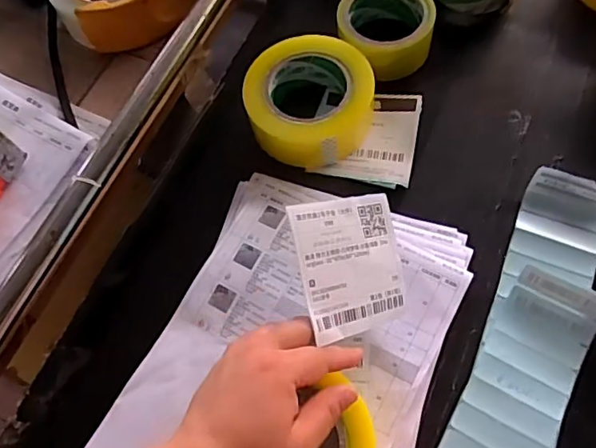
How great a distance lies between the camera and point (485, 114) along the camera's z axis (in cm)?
53.4

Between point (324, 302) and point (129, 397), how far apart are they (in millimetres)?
191

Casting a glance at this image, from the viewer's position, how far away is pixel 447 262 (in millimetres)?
465

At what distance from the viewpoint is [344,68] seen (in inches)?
20.12

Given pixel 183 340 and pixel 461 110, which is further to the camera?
pixel 461 110

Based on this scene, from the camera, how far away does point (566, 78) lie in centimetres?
54.3

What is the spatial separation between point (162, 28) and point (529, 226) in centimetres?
40.6

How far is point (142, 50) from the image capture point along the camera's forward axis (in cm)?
55.9

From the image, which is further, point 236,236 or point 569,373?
point 236,236

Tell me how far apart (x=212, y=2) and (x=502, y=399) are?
445mm

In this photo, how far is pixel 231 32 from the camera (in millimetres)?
665

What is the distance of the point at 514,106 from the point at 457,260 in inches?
7.13

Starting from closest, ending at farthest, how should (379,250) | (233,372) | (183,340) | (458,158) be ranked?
(233,372)
(379,250)
(183,340)
(458,158)

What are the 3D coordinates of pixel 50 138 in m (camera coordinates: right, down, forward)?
(-0.236, -0.081, 0.512)

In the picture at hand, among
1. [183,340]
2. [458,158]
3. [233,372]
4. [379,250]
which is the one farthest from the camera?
[458,158]

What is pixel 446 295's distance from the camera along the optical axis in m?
0.451

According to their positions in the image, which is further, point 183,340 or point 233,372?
point 183,340

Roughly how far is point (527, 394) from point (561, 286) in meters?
0.092

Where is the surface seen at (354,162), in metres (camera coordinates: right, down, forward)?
(0.055, -0.060, 0.520)

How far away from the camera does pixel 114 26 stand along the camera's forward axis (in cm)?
52.3

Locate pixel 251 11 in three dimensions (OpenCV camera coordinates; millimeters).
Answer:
(-59, -267, 676)

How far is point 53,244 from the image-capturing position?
0.437m

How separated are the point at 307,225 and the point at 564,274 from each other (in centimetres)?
23.5
